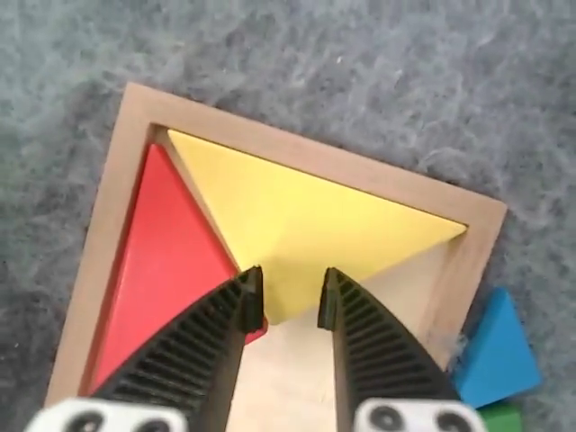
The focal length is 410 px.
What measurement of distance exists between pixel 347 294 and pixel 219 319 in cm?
3.5

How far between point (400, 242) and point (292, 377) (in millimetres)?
58

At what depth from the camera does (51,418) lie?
7.0cm

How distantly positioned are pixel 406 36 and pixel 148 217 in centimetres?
9.8

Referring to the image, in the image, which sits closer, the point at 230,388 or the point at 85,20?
the point at 230,388

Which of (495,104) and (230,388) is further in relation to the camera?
(495,104)

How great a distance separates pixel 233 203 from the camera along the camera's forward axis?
128mm

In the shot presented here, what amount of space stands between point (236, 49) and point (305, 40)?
0.02 m

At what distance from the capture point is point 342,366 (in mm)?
90

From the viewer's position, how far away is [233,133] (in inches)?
4.96

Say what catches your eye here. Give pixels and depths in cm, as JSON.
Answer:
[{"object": "tray", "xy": [314, 157], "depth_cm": 12.5}, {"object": "yellow triangle", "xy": [297, 217], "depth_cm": 12.7}, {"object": "red triangle", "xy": [154, 260], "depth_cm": 12.8}]

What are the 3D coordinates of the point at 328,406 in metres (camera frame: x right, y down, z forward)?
(0.015, 0.066, 0.139)

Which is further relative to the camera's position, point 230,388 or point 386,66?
point 386,66

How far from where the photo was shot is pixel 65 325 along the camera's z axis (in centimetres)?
13.2

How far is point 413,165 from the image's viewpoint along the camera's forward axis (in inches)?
5.19

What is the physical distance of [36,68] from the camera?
0.428ft

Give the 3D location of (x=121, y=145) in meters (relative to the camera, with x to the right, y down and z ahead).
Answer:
(-0.050, -0.020, 0.128)

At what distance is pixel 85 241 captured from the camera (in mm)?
136
